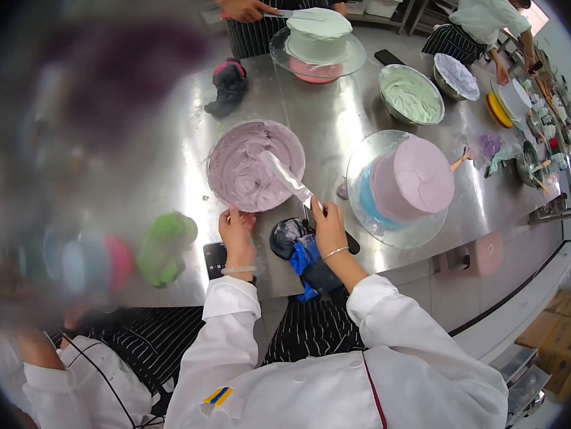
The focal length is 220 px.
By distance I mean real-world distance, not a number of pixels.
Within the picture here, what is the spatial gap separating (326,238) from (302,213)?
0.476 feet

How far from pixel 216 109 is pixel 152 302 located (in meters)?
0.613

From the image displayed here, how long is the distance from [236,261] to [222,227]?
0.277 feet

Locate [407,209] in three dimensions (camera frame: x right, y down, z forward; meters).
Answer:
(0.286, -0.013, 0.457)

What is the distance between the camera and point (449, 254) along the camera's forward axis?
116.3 centimetres

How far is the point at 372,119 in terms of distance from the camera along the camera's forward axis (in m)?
0.665

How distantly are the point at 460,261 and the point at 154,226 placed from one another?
73.93 inches

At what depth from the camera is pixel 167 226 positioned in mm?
559

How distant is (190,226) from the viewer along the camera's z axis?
561mm

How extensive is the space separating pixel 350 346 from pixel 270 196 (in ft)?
1.298

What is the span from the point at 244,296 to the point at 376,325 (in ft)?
0.796

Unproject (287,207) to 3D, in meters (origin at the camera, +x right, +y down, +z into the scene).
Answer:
(0.005, -0.018, 0.589)

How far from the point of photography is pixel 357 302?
0.371 m

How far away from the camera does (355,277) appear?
1.330 ft

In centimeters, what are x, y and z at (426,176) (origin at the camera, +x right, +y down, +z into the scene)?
(27.6, -7.6, 35.9)

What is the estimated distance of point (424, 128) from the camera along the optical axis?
603mm

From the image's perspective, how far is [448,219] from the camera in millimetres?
545

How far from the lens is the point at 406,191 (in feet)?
1.180
